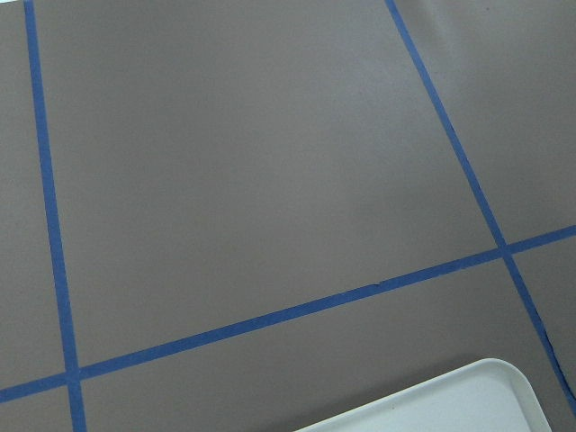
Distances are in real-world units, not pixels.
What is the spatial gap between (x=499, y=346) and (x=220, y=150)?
0.316 meters

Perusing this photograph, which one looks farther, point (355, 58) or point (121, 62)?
point (355, 58)

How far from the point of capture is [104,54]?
43.6cm

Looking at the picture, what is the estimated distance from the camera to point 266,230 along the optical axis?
1.279 feet

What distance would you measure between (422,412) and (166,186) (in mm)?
301

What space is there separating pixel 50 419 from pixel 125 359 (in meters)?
0.069

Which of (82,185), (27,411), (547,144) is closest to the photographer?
(27,411)

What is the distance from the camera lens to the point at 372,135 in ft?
1.423

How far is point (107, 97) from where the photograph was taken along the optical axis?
1.378 ft

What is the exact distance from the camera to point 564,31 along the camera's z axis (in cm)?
50.7

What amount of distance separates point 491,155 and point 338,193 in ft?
0.566

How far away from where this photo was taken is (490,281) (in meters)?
0.394

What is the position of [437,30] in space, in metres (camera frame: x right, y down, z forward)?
(0.174, -0.220, 0.488)

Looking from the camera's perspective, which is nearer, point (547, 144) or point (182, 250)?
point (182, 250)

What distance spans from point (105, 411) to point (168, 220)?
0.540 feet

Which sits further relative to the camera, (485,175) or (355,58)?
(355,58)

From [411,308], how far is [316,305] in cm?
8.7

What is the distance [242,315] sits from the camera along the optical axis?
1.192 feet

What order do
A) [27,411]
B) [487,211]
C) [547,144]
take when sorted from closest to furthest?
[27,411] → [487,211] → [547,144]

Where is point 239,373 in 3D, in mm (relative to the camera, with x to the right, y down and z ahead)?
(-40, 129, 348)

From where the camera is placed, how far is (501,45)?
0.490 m

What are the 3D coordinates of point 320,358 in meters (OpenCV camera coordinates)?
(0.028, 0.120, 0.358)

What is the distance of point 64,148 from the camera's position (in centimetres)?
39.8
